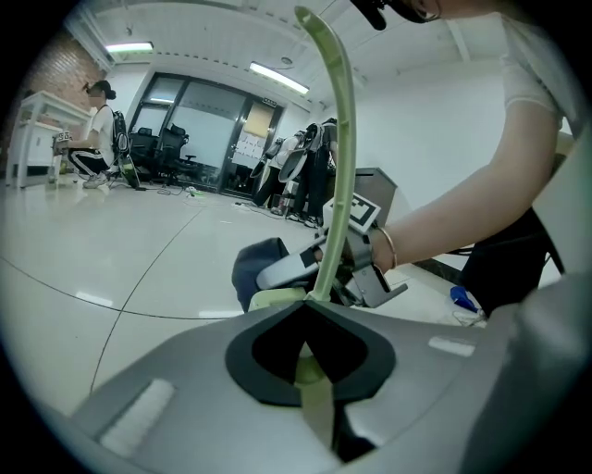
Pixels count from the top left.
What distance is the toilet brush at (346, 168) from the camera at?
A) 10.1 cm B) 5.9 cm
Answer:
A
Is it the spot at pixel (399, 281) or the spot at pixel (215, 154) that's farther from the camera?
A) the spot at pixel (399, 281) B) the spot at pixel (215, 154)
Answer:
B
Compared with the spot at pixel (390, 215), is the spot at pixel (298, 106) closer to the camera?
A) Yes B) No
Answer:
B
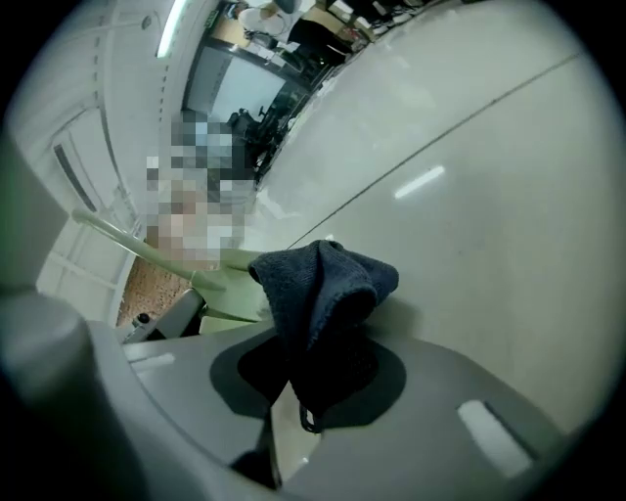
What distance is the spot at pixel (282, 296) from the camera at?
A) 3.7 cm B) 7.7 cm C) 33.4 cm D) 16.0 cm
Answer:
B
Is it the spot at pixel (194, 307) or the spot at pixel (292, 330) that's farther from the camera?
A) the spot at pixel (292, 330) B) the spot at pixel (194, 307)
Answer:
B
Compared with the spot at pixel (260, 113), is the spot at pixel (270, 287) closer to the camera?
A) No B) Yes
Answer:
B
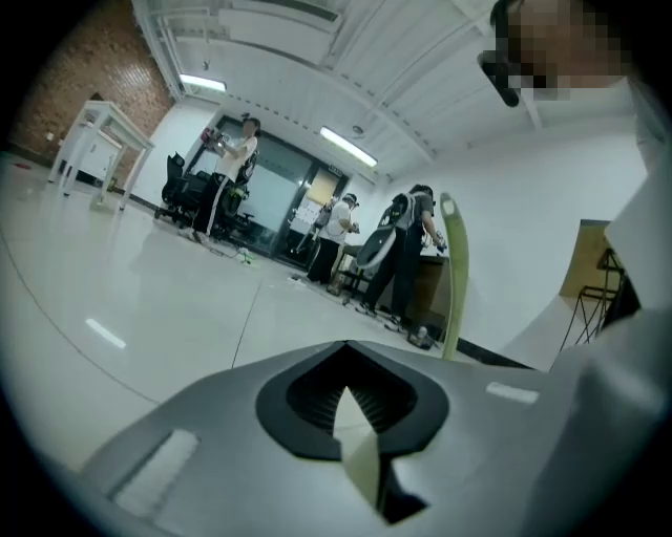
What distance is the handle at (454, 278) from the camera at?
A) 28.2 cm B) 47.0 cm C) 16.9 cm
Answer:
C
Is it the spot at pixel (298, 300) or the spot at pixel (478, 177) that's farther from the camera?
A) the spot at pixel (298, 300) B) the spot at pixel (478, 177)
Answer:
B
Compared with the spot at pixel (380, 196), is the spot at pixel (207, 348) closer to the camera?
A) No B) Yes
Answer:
B
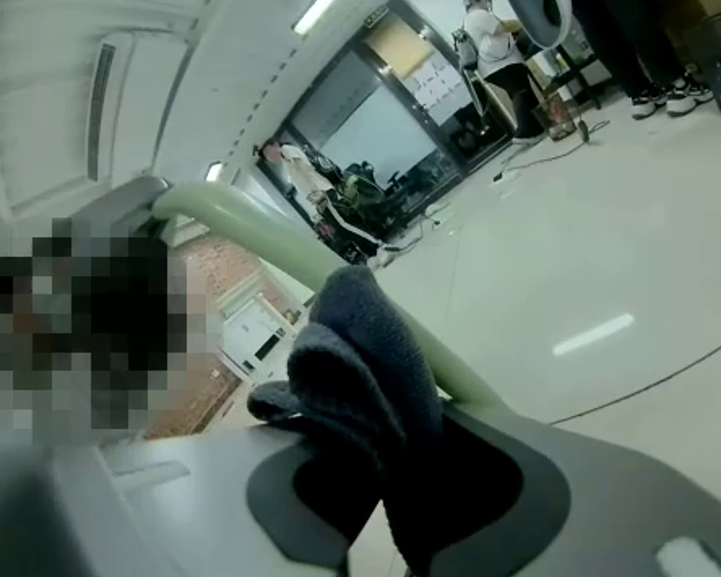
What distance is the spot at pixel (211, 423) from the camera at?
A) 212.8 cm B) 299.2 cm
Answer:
B
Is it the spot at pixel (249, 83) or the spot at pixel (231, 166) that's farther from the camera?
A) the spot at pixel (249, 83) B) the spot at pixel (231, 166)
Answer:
B
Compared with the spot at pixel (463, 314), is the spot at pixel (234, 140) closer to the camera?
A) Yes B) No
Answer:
B
